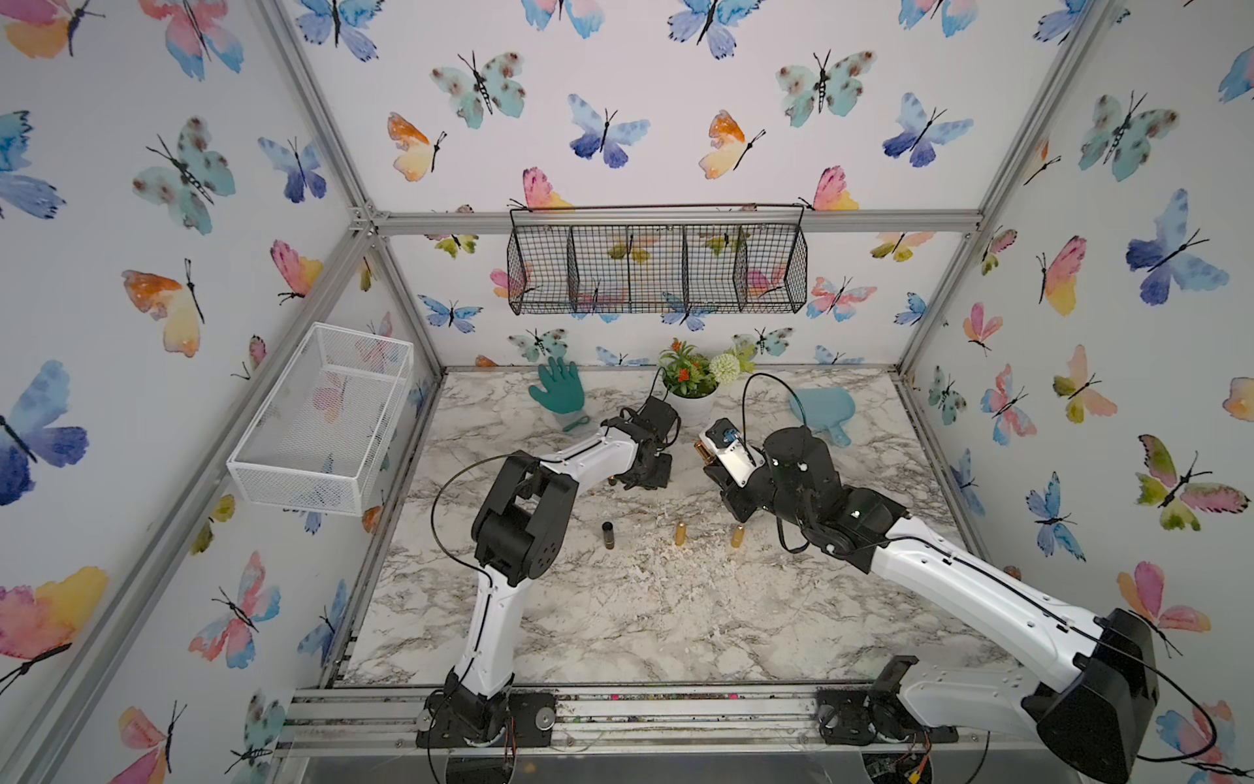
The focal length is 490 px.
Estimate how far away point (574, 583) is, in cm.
89.2
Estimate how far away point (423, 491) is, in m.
1.013
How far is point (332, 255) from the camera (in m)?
0.873
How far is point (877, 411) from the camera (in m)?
1.152
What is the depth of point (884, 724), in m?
0.671
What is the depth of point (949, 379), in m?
1.107
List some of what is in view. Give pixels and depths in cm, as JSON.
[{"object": "black lipstick", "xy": [609, 538], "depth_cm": 91.3}, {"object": "green rubber glove", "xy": [563, 396], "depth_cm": 118.4}, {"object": "aluminium base rail", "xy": [695, 717], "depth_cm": 76.7}, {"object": "white potted artificial plant", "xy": [680, 364], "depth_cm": 100.7}]
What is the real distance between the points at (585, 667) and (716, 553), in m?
0.305
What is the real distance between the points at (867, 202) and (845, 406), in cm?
44.2
